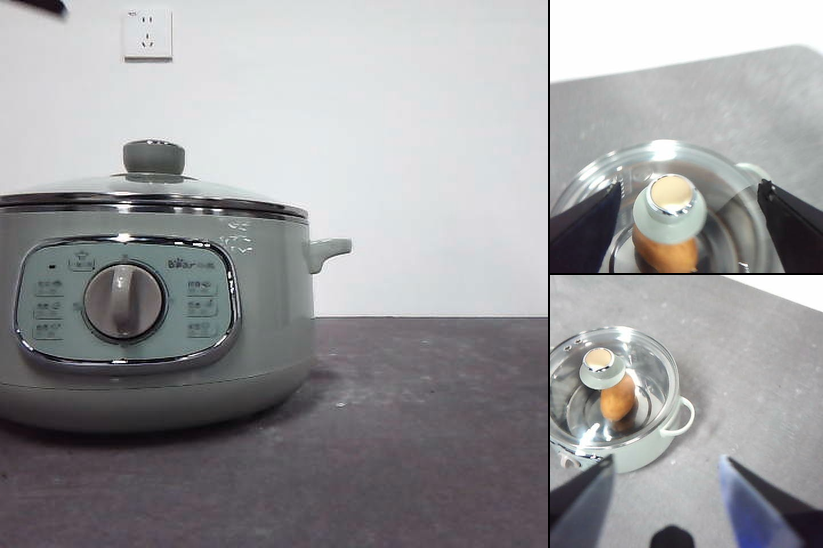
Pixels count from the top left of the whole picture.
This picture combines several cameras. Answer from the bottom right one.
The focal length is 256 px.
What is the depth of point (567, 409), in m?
0.489
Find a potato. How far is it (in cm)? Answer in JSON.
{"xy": [617, 401], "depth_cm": 44.1}
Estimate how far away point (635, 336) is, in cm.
46.0
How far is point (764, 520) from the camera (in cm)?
8.5
